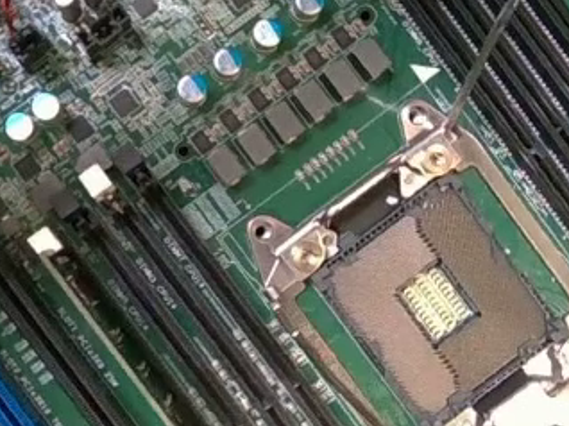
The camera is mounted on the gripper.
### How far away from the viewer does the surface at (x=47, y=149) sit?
0.197 meters

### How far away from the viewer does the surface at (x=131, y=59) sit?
0.201 meters

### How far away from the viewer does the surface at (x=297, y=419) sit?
0.208 meters

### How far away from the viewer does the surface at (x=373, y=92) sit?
0.213 meters

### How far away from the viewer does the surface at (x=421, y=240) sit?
0.213 meters

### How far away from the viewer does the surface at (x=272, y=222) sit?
0.206 meters

